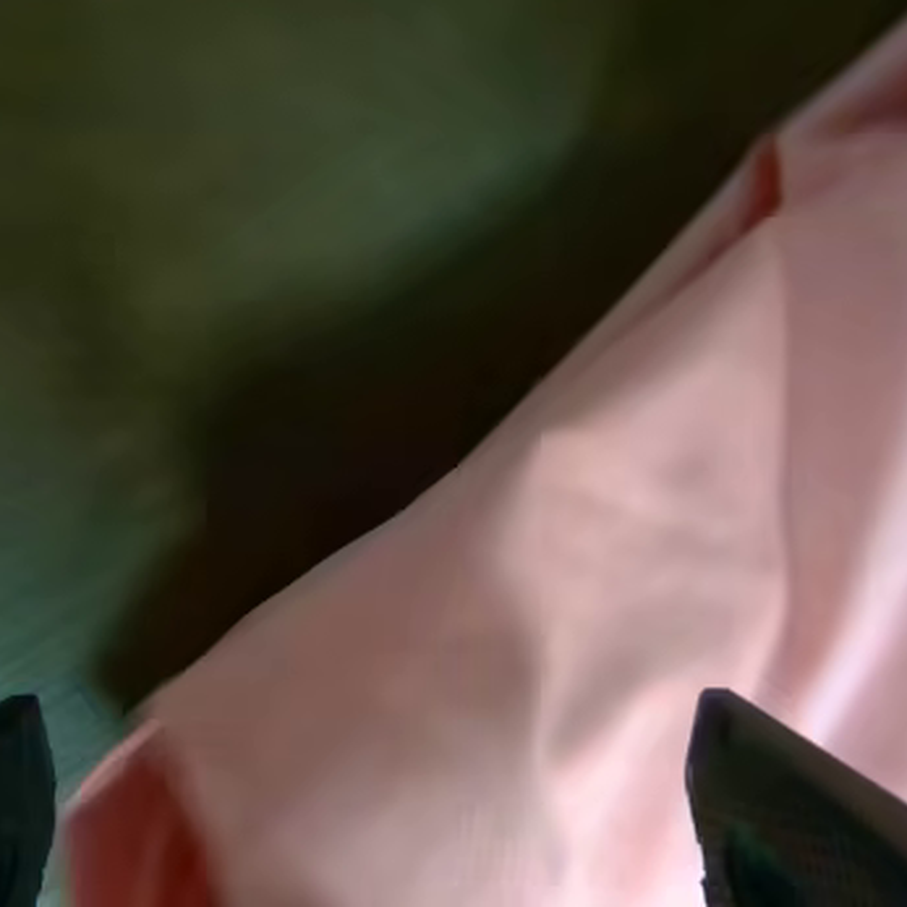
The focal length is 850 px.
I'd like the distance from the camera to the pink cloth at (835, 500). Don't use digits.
Sixteen centimetres.
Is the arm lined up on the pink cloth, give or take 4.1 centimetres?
No.
